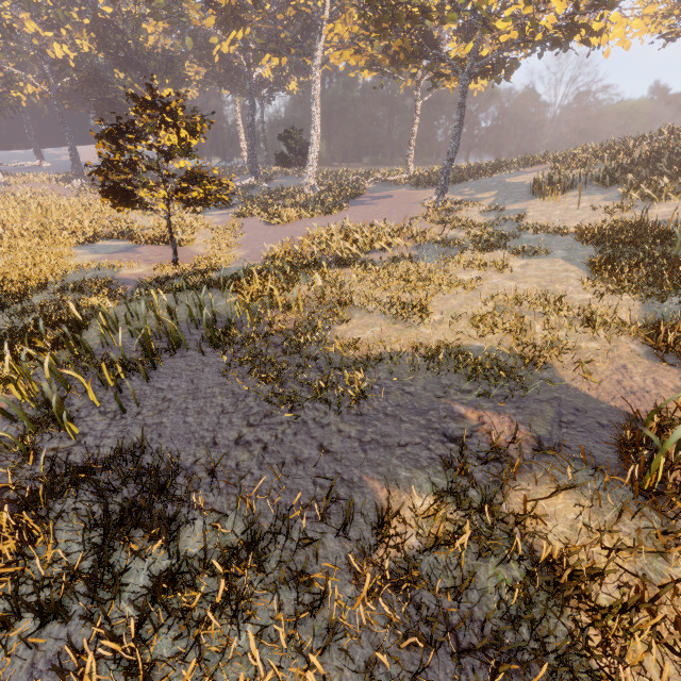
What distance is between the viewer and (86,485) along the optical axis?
17.5ft

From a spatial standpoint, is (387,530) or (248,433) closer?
(387,530)

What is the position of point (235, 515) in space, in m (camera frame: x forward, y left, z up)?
(4.46, 1.37, -2.29)

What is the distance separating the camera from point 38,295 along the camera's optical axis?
13.9m

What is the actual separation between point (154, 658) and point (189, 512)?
159cm

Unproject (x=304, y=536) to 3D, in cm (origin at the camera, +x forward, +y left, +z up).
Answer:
(425, 44, -245)

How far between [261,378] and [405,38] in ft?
76.5

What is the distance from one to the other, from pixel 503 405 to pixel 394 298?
17.3 feet

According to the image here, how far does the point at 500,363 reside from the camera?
6.89 meters

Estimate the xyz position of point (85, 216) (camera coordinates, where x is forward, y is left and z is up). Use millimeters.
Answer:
(26281, 19670, 9568)

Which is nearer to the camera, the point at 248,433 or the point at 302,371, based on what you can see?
the point at 248,433

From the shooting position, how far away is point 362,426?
5828 millimetres

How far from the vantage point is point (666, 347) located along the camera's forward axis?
6.22 meters

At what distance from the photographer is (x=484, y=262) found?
12047mm

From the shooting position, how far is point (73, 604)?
3.87 meters

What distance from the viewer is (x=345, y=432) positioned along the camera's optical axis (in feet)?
18.8

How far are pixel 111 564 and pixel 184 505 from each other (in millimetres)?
981

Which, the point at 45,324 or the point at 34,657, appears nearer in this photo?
the point at 34,657

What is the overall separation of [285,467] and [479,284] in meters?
8.38

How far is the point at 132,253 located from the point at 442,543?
2167 centimetres

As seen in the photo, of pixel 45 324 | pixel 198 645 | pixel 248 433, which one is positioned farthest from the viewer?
pixel 45 324

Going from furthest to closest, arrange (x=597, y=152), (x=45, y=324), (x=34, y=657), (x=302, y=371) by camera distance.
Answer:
(x=597, y=152) > (x=45, y=324) > (x=302, y=371) > (x=34, y=657)

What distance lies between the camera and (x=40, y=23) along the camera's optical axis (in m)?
46.3
